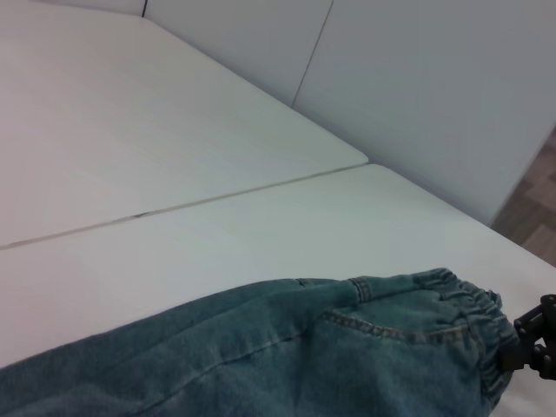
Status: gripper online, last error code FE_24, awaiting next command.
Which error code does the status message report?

The last error code reported is FE_24.

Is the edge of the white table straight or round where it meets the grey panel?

Straight

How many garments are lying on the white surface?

Just one

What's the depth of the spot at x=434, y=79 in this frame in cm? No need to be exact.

~78 cm.

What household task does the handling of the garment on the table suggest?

Folding

